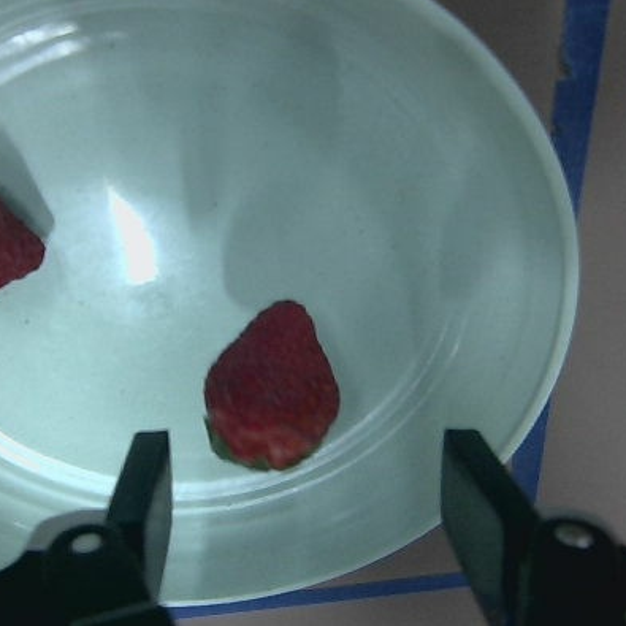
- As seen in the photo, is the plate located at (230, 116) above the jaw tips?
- yes
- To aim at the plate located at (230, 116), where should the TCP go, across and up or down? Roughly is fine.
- 2cm to the left; 7cm up
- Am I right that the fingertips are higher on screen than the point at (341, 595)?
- yes
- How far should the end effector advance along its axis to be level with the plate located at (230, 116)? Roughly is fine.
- 2cm
